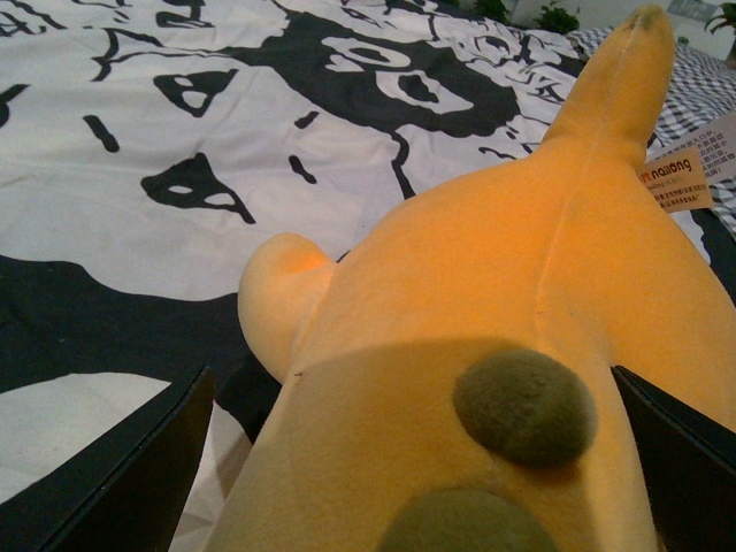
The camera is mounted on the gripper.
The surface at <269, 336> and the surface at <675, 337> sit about 11.6 cm from each other.
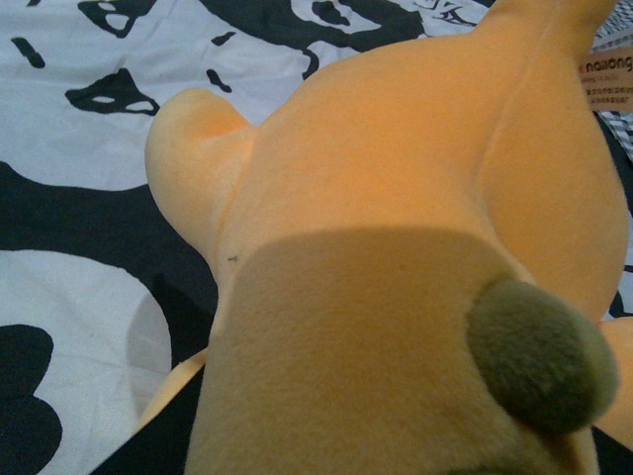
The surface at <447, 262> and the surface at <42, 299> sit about 16.6 cm from each other.
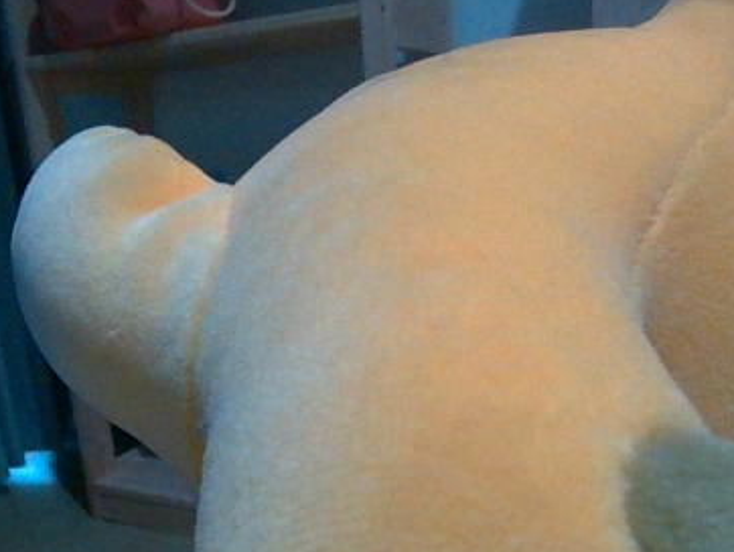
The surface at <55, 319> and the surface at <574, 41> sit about 9.3 cm from each other.
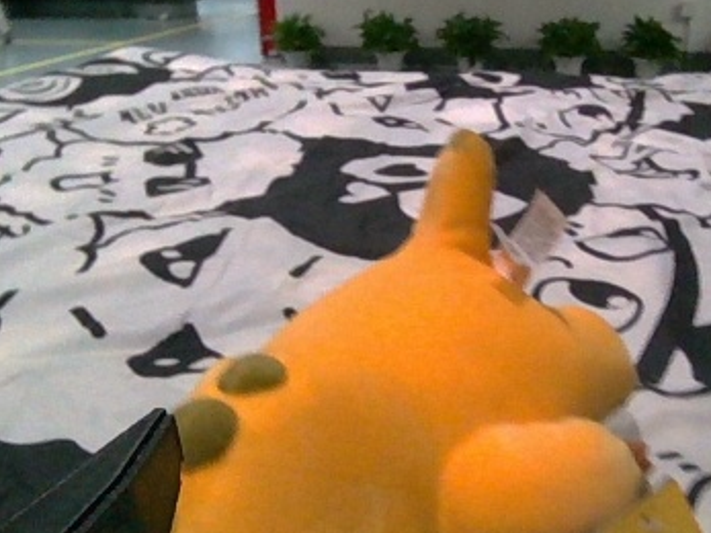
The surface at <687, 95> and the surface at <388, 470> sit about 112.1 cm from each other.
